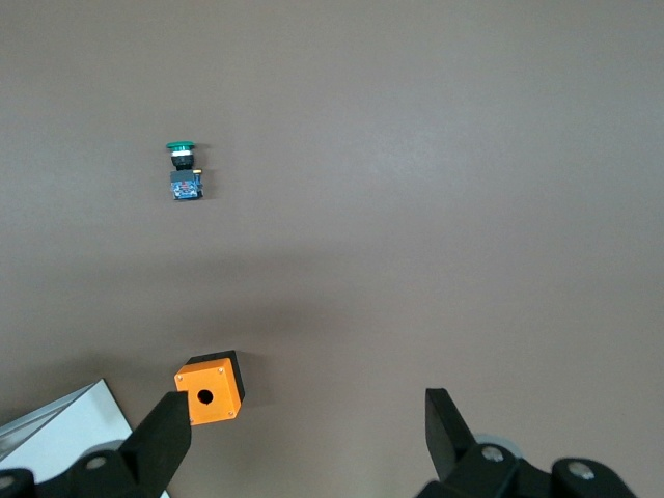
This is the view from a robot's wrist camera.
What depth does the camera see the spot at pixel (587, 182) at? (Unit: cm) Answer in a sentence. From the viewpoint of this photo, the spot at pixel (587, 182) is 57.8 cm away.
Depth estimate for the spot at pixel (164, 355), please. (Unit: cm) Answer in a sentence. In this image, the depth of the spot at pixel (164, 355) is roughly 61.7 cm.
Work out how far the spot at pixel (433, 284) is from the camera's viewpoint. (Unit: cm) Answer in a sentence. The spot at pixel (433, 284) lies at roughly 60.1 cm from the camera.
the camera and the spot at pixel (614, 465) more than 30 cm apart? Yes
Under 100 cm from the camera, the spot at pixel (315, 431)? Yes
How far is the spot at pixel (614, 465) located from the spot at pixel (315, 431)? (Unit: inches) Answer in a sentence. The estimated distance from the spot at pixel (315, 431) to the spot at pixel (614, 465) is 19.1 in.
